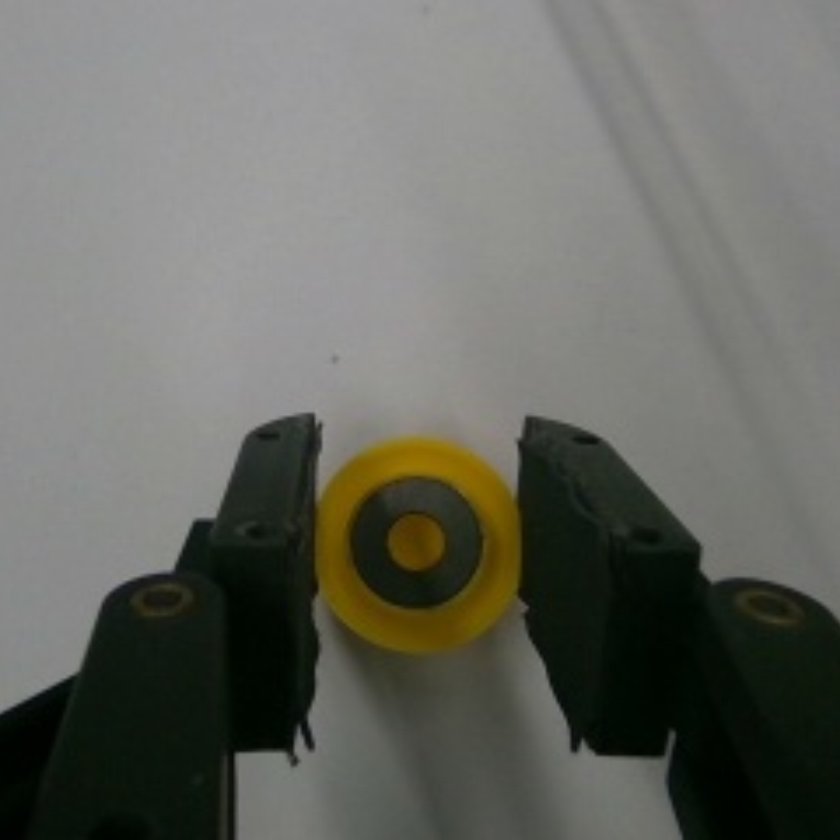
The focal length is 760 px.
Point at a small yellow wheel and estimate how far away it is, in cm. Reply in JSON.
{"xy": [418, 512], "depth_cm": 8.8}
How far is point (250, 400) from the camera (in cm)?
12.9
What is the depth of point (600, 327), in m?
0.13
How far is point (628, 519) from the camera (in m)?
0.07
